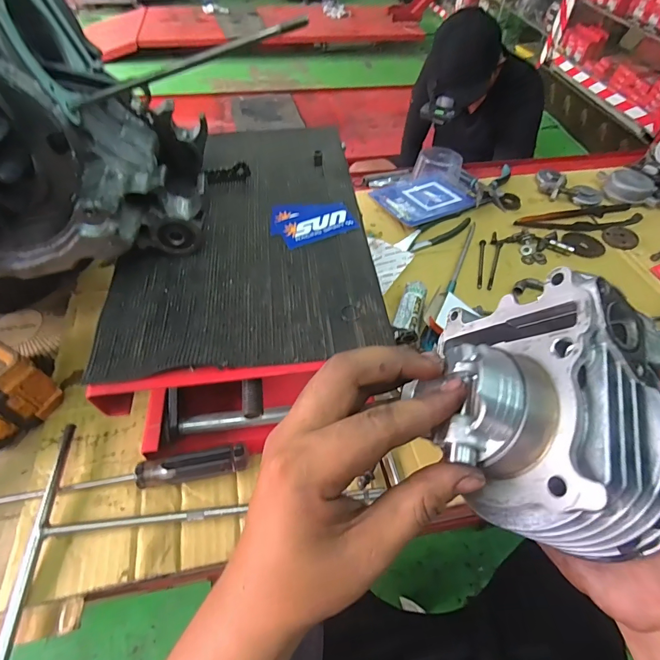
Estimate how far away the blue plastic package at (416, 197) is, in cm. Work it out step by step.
Edge pixels: (369, 194), (475, 205)
True size ≈ 18.3 cm
Apparent size = √((475 − 369)² + (205 − 194)²) = 107 px
Focal length ≈ 390 px
Depth = focal length × true size / apparent size = 390 × 18.3 / 107 = 66.7 cm
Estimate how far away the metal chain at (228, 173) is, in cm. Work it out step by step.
Edge pixels: (206, 182), (250, 169)
True size ≈ 4.9 cm
Apparent size = √((250 − 206)² + (182 − 169)²) = 46 px
Depth = focal length × true size / apparent size = 390 × 4.9 / 46 = 41.5 cm
